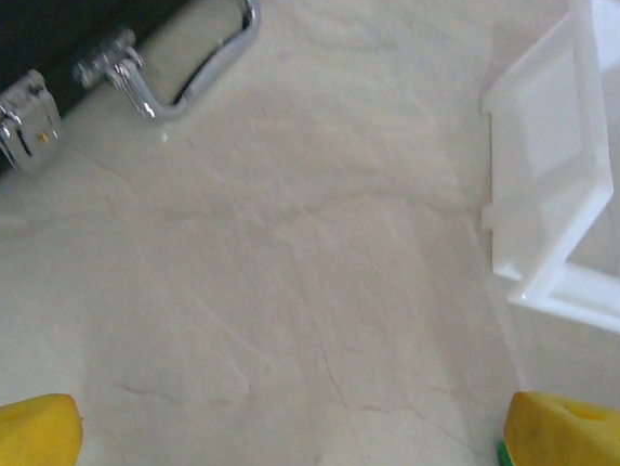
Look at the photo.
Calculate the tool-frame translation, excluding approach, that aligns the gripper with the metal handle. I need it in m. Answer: It needs 0.075 metres left and 0.062 metres up.
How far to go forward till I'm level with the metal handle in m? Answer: 0.140 metres more.
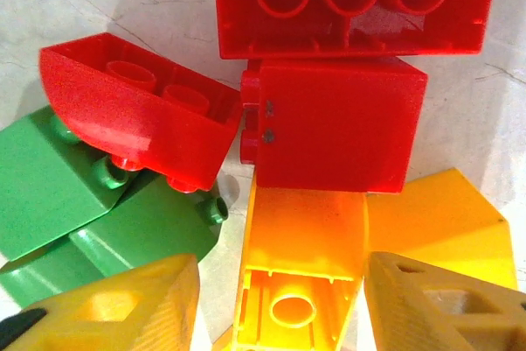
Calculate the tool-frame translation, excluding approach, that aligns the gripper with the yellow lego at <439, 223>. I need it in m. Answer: It needs 0.047 metres right and 0.006 metres up.
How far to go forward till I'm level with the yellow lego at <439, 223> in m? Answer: 0.013 metres more.
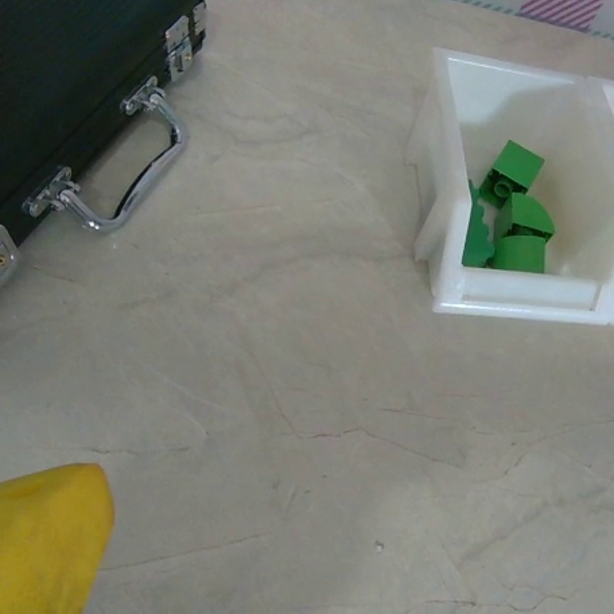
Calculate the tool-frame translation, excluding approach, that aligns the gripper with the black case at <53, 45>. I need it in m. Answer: It needs 0.185 metres left and 0.068 metres up.
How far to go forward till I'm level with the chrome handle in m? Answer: 0.218 metres more.
